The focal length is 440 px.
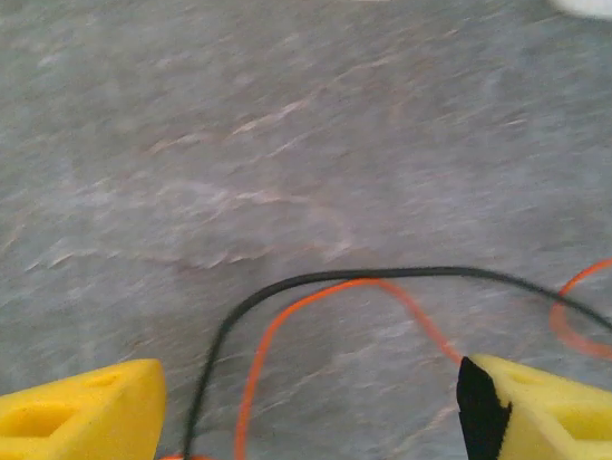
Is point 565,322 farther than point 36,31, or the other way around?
point 565,322

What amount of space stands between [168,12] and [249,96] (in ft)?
0.134

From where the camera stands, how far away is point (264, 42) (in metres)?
0.157

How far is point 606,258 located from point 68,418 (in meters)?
0.192

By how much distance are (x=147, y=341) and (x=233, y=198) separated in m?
0.054

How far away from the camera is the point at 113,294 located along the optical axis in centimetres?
14.0

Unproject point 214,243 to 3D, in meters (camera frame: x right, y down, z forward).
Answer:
(-0.031, 0.005, 0.147)

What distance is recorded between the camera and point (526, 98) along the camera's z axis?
0.176 m

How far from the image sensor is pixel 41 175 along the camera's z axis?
0.139 meters

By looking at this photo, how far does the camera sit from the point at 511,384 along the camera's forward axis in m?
0.076

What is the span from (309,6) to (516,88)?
3.51 inches

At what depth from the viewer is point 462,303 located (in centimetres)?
16.2

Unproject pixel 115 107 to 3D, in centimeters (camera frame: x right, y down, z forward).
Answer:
(-6.4, -4.1, 14.5)

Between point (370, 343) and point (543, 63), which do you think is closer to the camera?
point (370, 343)

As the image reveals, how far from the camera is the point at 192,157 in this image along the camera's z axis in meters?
0.149

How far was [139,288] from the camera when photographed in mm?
142

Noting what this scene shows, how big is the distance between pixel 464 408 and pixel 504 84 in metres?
0.136

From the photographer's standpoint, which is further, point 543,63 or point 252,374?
point 543,63

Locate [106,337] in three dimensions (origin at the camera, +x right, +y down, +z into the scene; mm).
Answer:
(-63, 34, 138)

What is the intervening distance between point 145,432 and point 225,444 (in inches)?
2.49

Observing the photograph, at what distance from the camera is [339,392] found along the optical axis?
5.93 inches
